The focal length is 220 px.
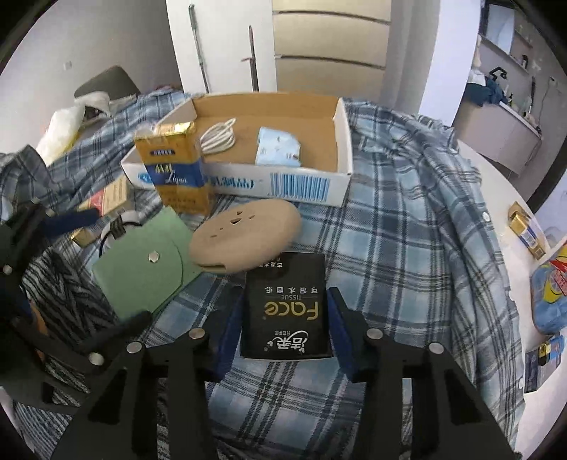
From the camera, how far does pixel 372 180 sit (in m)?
0.215

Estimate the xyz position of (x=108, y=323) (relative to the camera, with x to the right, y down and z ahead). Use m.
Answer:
(-0.139, 0.070, 0.122)

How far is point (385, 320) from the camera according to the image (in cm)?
13.4

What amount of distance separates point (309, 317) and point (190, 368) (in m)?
0.066

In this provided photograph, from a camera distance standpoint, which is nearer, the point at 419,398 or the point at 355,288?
the point at 419,398

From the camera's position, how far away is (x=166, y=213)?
17.2 centimetres

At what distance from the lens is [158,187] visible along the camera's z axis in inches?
6.74

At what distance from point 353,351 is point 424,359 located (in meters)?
0.030

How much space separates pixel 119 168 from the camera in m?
0.250

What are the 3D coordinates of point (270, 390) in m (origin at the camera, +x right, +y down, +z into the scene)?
(-0.007, 0.096, 0.112)

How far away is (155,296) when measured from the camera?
5.48 inches

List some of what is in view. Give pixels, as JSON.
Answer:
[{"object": "beige refrigerator", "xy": [330, 45]}]

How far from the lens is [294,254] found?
0.418ft

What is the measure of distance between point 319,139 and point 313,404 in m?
0.278

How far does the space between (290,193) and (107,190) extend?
8.42 inches

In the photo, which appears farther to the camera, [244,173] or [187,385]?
[244,173]

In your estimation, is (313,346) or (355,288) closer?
(313,346)

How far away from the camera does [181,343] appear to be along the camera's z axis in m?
0.070
